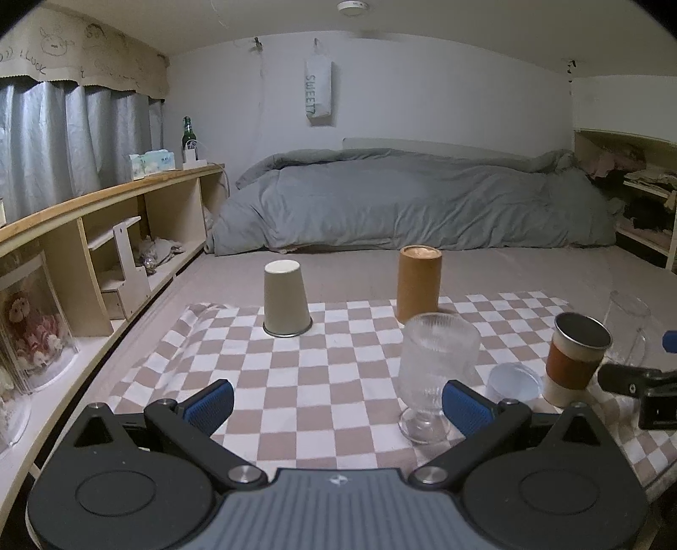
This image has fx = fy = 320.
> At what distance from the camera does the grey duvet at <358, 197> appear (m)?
1.114
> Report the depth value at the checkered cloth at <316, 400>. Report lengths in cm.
37.3
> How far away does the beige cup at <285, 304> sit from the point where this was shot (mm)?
487
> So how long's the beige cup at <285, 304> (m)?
0.122
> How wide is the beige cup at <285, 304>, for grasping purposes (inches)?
2.7
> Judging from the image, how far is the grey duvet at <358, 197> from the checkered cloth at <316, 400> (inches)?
35.9
